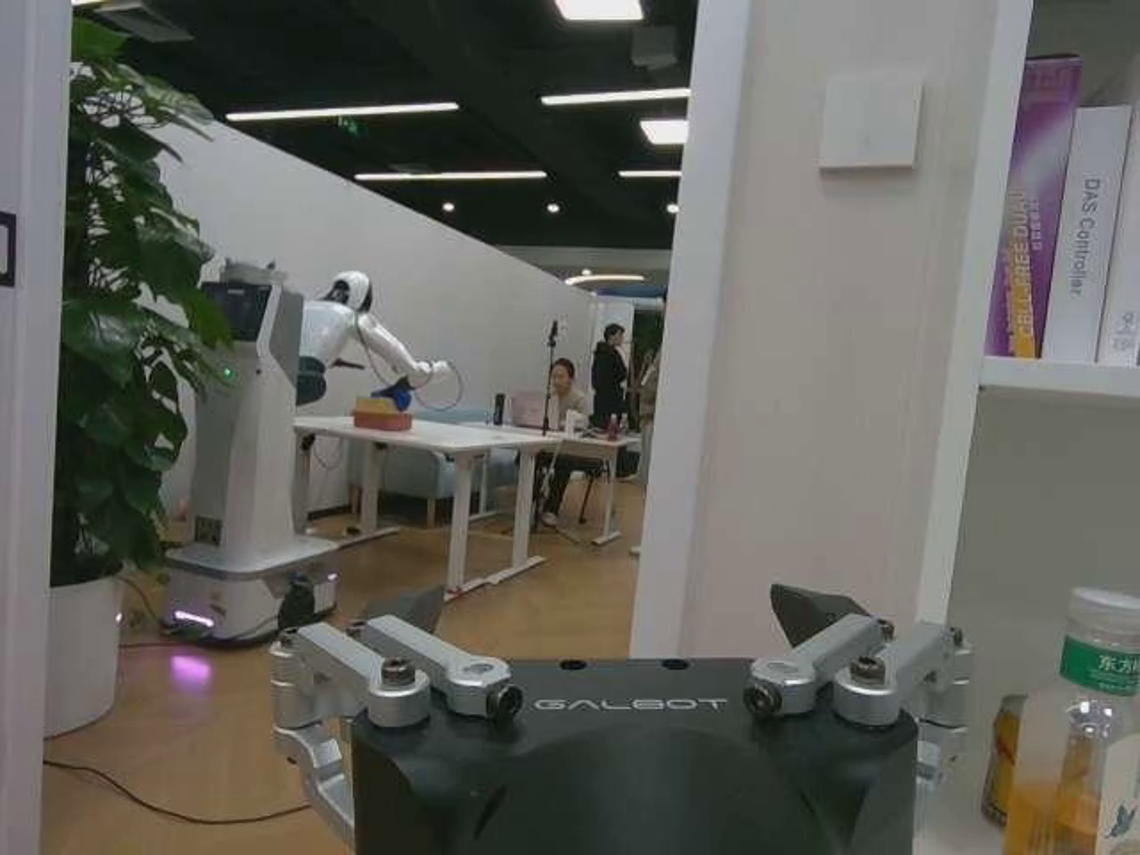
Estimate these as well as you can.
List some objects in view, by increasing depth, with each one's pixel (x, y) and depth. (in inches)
clear plastic bottle: [1076, 789]; 16.5 in
white box: [1089, 212]; 17.6 in
purple box: [1050, 97]; 17.8 in
white light switch: [870, 120]; 25.9 in
green potted plant: [138, 323]; 64.0 in
white humanoid robot: [246, 569]; 93.7 in
white table: [462, 444]; 124.6 in
red box: [366, 421]; 128.1 in
white table: [586, 447]; 175.8 in
blue sofa: [407, 472]; 177.3 in
laptop: [526, 408]; 181.6 in

